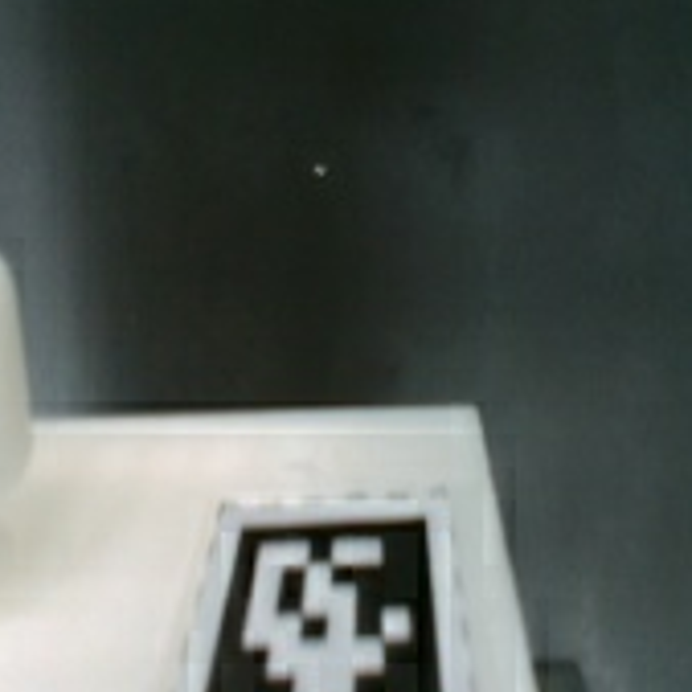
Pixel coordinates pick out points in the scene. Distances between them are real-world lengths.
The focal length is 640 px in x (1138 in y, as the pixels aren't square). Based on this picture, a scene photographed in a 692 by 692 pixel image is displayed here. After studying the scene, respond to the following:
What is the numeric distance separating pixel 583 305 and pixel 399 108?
0.05m

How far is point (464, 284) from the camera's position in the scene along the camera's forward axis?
137mm

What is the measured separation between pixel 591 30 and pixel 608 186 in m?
0.02

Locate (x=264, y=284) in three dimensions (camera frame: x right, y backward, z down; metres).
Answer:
(-0.017, -0.140, -0.007)

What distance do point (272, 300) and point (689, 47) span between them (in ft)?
0.30

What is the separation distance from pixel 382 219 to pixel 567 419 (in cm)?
4.8

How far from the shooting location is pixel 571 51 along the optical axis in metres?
0.13

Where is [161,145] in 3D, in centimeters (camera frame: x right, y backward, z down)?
(-3.8, -13.6, -2.3)

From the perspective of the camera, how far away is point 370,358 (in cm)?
14.1

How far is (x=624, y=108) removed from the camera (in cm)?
12.9

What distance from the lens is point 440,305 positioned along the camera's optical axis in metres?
0.14

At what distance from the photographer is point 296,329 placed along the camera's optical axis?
14.1 centimetres

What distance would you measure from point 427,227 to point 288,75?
0.109ft

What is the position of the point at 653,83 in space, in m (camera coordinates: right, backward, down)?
(0.062, -0.128, -0.030)

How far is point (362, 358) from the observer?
14.1cm

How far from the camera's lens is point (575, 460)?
14.3 cm

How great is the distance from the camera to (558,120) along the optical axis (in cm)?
13.0

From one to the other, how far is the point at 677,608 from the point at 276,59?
4.52 inches
